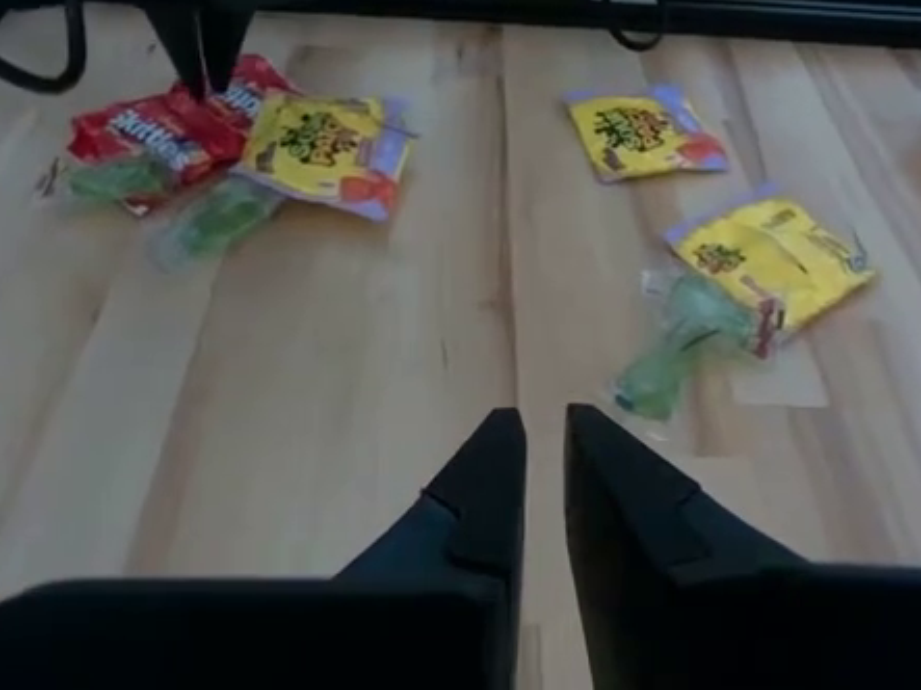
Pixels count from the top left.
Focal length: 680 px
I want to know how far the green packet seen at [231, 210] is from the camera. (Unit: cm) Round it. Approximately 34 centimetres.
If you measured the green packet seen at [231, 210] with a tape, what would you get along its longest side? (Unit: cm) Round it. About 6 centimetres.
